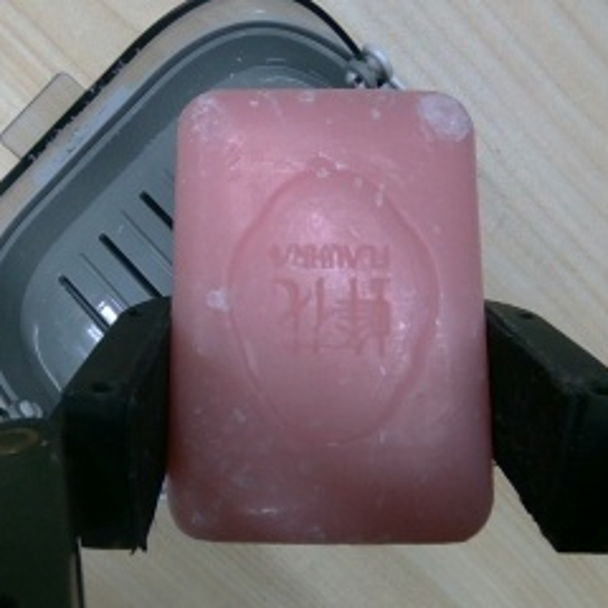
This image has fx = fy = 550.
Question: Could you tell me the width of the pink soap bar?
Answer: 49 mm.

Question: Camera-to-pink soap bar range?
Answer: 84 mm.

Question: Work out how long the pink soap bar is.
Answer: 70 mm.

